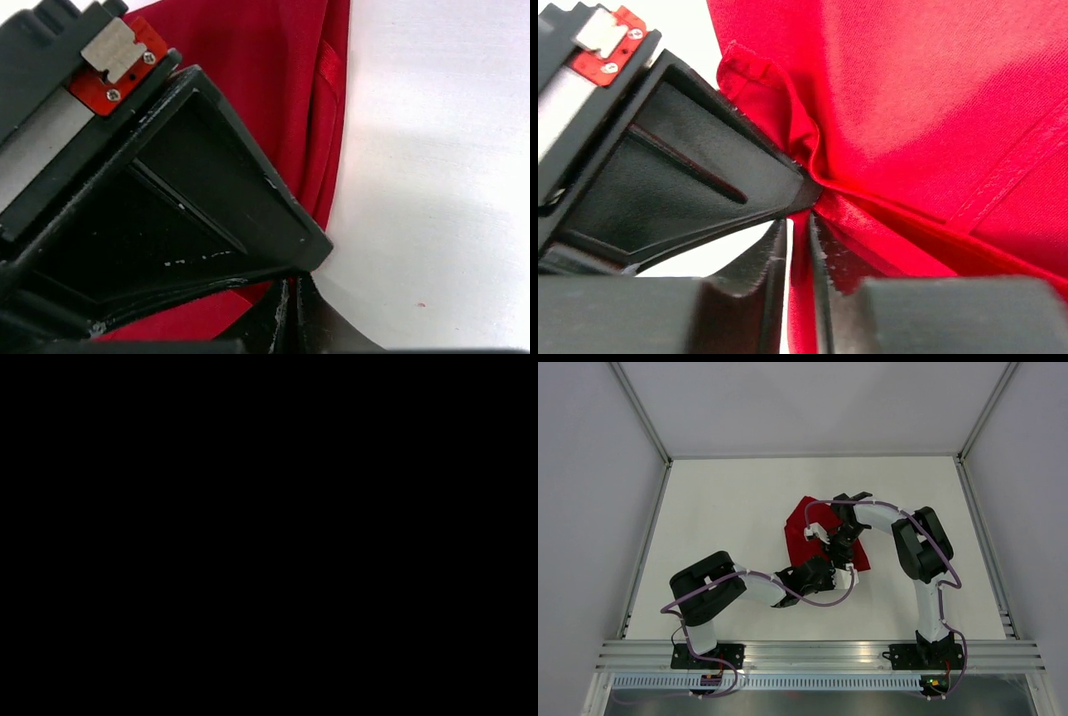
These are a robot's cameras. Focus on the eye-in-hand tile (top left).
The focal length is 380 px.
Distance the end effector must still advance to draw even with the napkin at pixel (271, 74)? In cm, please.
That'd be 6.4 cm.

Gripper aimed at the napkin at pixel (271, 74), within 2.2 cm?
no

